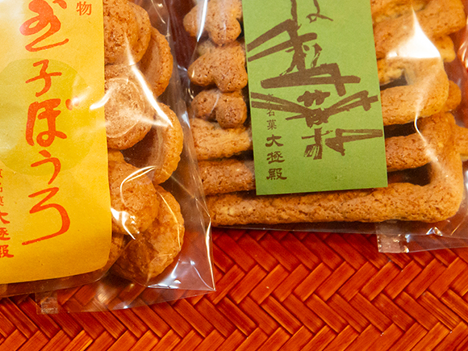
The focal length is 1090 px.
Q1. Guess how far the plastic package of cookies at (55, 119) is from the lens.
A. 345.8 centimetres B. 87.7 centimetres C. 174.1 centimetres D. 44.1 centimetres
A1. D

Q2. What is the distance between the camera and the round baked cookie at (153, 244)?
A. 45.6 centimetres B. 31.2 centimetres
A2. A

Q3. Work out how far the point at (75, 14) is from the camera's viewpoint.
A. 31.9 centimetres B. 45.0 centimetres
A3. B

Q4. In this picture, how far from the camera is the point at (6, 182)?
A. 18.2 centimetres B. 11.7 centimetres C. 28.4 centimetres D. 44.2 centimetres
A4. D

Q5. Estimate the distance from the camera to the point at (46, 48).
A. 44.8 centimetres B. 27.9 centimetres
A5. A

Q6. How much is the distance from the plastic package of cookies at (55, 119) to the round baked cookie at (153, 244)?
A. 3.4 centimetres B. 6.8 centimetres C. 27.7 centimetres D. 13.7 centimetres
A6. B

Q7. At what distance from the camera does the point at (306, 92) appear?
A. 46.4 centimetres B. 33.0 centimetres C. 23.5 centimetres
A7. A

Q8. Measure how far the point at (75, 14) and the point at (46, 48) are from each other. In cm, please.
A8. 1.9 centimetres

